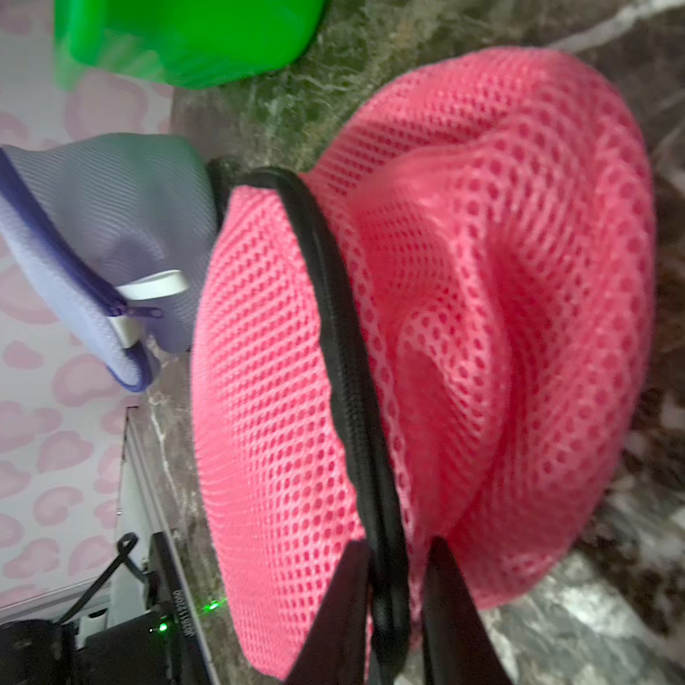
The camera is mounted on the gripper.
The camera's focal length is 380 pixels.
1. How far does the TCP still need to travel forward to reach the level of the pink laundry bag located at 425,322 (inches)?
0.5
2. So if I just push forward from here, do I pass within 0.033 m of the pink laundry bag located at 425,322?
No
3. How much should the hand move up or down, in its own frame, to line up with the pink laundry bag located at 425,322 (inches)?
2.2 up
